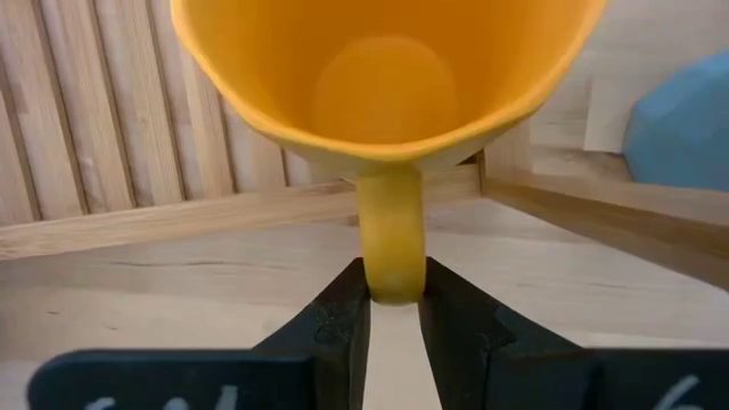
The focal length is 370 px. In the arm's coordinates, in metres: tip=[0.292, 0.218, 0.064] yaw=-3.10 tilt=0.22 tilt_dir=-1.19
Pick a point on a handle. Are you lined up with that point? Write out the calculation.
Handle: at (391, 188)
Where the gripper would land: (398, 269)
Error right in the image ≈ -0.002 m
Error up in the image ≈ 0.026 m
Image right, in the arm's axes = (cos(yaw), sin(yaw)) = (cos(-3.10), sin(-3.10)) = (-0.999, -0.042)
Image up, in the arm's axes = (-sin(yaw), cos(yaw)) = (0.042, -0.999)
Move = error right · image right + error up · image up = -0.002 · (-0.999, -0.042) + 0.026 · (0.042, -0.999) = (0.003, -0.026) m
New position = tip + move = (0.292, 0.218) + (0.003, -0.026) = (0.295, 0.192) m
Distance to move = √(0.003² + (-0.026)²) = 0.026 m
Lined up (within 0.02 m)? 0.026 ≥ 0.02, so no
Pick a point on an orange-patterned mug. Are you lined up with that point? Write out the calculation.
Orange-patterned mug: at (383, 84)
Where the gripper would land: (398, 269)
Error right in the image ≈ -0.005 m
Error up in the image ≈ 0.060 m
Image right, in the arm's axes = (cos(yaw), sin(yaw)) = (cos(-3.10), sin(-3.10)) = (-0.999, -0.042)
Image up, in the arm's axes = (-sin(yaw), cos(yaw)) = (0.042, -0.999)
Move = error right · image right + error up · image up = -0.005 · (-0.999, -0.042) + 0.060 · (0.042, -0.999) = (0.008, -0.060) m
New position = tip + move = (0.292, 0.218) + (0.008, -0.060) = (0.300, 0.158) m
Distance to move = √(0.008² + (-0.060)²) = 0.061 m
Lined up (within 0.02 m)? 0.061 ≥ 0.02, so no
